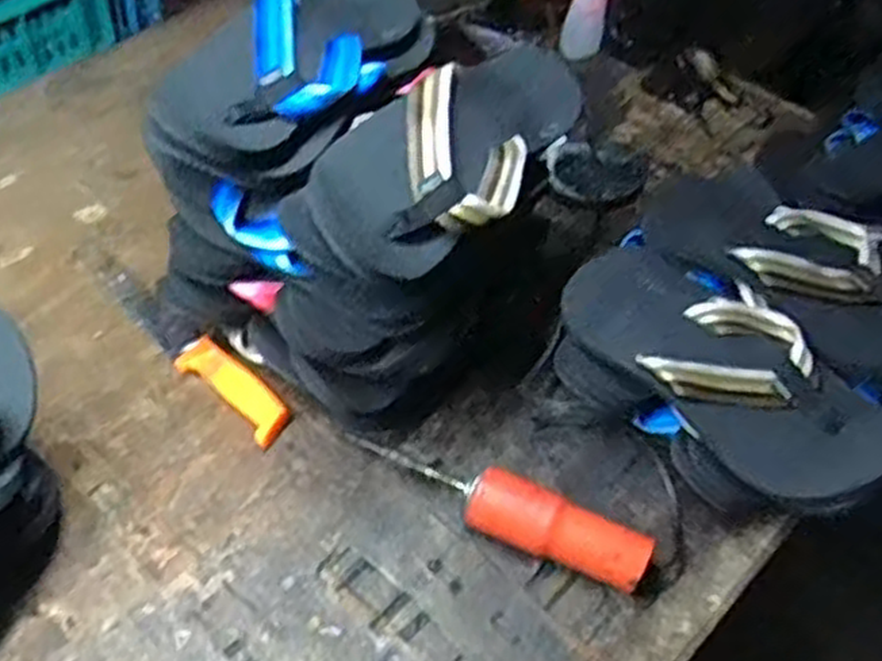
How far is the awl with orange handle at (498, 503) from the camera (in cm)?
60.8
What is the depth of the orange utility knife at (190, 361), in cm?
71.6
